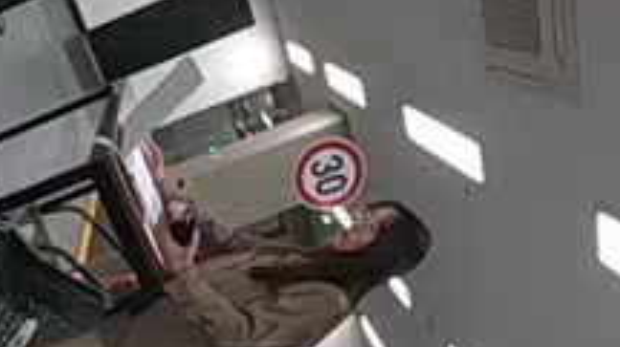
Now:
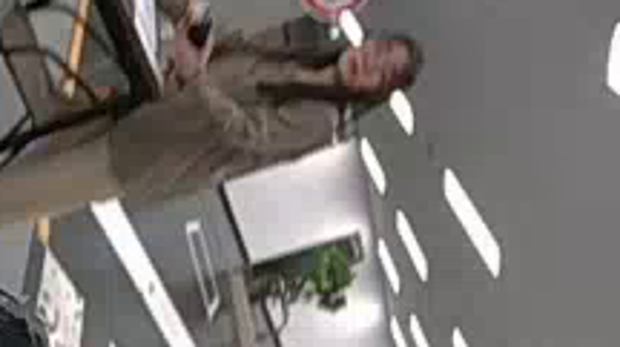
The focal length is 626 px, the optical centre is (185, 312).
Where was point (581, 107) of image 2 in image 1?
[576, 283]
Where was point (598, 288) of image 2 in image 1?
out of view
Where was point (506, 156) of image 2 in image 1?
[508, 329]
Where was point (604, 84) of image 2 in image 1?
[596, 261]
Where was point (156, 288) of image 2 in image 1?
out of view
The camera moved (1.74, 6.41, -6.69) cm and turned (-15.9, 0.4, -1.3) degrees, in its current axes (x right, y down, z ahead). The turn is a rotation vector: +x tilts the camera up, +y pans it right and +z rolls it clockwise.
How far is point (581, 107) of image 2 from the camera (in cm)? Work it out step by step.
Match in image 1: (576, 283)
Lens distortion: small
Without the rotation = (576, 283) rotated by (15.9, -0.4, 1.3) degrees = (592, 112)
Parallax in x = 592 - 581 = 11 px
Pixels from centre = 592 - 185 = 407 px
Depth = (focal length * move right - pixels from centre * move ahead) / parallax = (626 * 1.74 - 407 * (-6.69)) / 11 = (1089.24 - (-2722.83)) / 11 = 3812.07 / 11 = 346.6 cm
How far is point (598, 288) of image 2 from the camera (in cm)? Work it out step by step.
Match in image 1: out of view, so can't triangulate
Estimated depth: about 373.2 cm
